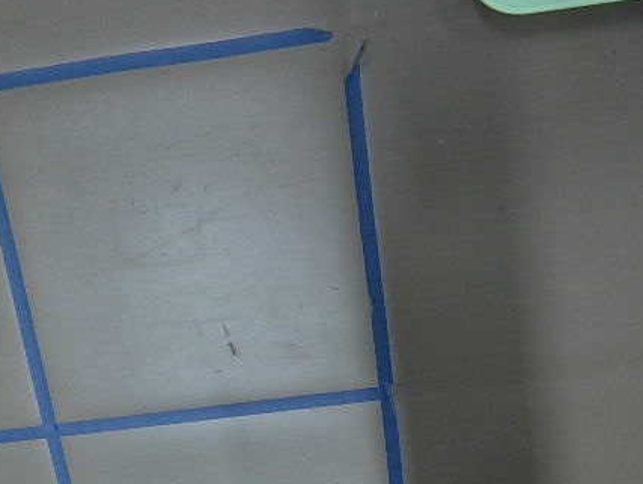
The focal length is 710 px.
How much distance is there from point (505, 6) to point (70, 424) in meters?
0.404

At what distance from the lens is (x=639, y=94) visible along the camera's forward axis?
0.443 metres

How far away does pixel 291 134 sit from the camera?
0.454m

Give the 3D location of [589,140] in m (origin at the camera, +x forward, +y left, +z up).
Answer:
(0.449, -0.170, 0.064)

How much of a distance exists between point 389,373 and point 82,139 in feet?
0.840

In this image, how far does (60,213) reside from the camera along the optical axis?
1.538ft

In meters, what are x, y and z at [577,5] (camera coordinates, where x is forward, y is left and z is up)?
(0.430, -0.154, 0.142)

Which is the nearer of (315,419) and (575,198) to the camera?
(575,198)

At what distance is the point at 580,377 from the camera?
47.9cm

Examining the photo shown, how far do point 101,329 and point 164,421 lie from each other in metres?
0.079

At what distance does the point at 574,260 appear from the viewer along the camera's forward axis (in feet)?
1.522

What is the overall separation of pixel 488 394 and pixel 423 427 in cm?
5.1

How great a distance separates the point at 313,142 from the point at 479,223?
0.394 feet

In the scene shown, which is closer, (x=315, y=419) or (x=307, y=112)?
(x=307, y=112)

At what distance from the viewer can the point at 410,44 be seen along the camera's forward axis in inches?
17.41

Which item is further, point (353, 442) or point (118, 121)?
point (353, 442)

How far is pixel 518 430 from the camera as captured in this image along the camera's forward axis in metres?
0.488

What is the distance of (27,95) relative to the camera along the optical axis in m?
0.456

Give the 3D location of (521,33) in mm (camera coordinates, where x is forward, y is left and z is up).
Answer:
(439, -123, 127)

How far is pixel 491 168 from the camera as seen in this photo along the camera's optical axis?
455mm

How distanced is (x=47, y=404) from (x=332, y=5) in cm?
33.4
